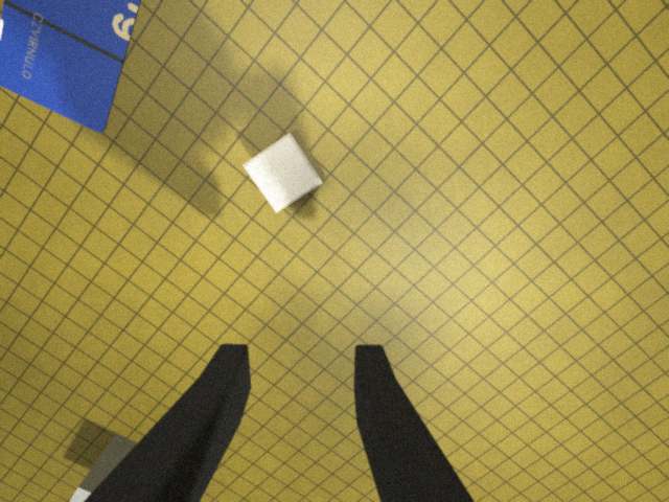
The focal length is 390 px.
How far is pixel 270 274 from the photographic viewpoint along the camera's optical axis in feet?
0.701

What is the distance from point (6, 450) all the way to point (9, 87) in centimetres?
23.5

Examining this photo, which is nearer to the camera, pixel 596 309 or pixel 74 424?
pixel 596 309

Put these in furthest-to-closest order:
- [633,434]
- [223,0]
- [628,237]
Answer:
1. [633,434]
2. [628,237]
3. [223,0]

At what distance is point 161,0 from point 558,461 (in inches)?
13.48

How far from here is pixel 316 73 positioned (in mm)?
179

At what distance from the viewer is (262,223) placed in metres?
0.204

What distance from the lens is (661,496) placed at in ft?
0.862

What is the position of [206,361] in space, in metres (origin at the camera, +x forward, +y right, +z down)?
(0.234, -0.077, 0.066)

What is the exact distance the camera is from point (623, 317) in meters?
0.218

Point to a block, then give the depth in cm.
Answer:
(285, 170), 16.9 cm

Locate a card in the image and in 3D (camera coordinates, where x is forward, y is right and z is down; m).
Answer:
(66, 53), at (0.178, -0.122, -0.090)

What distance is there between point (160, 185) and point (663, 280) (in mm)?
270

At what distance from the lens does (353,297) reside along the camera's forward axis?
8.56 inches

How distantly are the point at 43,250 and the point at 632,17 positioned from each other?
307mm

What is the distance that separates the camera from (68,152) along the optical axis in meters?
0.194

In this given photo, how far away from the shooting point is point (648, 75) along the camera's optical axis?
176mm

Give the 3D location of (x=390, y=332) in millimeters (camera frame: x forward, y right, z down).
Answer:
(224, 32, 47)

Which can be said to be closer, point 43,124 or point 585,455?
point 43,124
